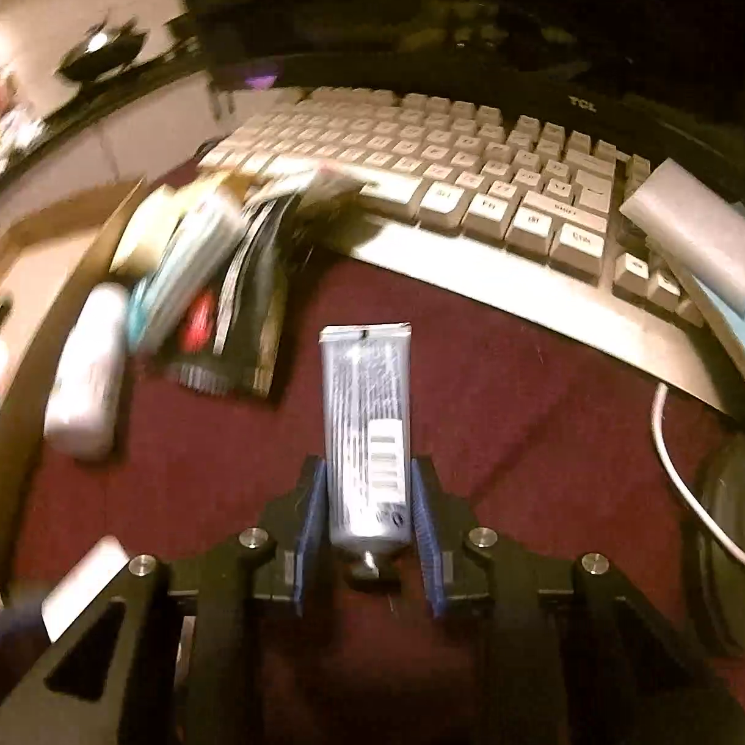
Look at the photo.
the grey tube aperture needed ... 2.6 cm
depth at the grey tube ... 11.7 cm
